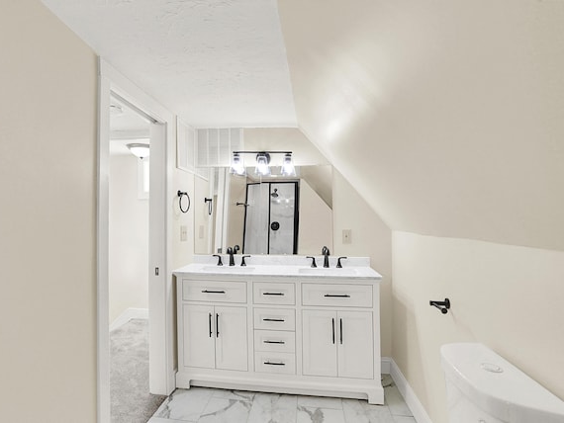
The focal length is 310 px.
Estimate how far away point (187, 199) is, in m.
2.73
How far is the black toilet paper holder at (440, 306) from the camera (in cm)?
160.4
